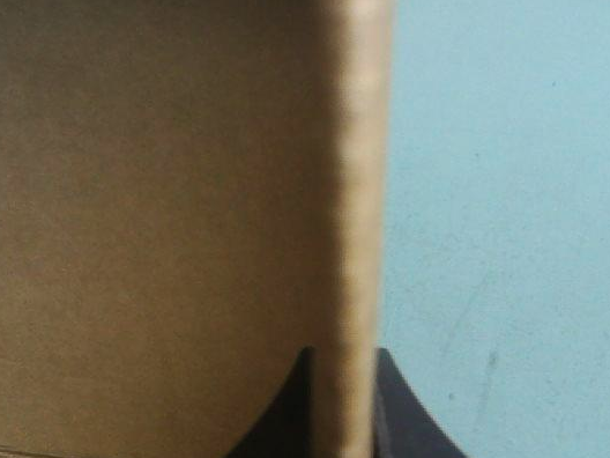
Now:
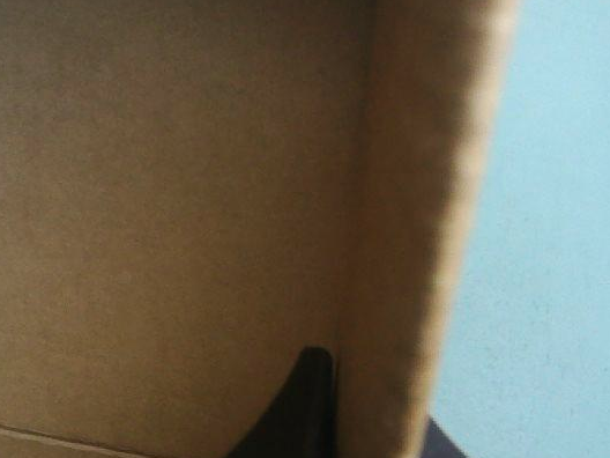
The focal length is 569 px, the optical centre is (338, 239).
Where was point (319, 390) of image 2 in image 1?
on the gripper
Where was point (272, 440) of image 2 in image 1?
on the gripper
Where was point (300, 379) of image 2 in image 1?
on the gripper
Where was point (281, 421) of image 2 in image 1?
on the gripper
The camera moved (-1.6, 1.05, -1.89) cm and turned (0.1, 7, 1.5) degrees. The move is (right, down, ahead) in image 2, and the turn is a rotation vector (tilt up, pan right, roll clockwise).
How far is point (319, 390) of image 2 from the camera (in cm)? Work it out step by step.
Match in image 1: it moves with the camera, so can't triangulate
Depth by eye ≈ 9.8 cm
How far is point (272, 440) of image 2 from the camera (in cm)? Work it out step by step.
Match in image 1: it moves with the camera, so can't triangulate
Depth by eye ≈ 8.3 cm
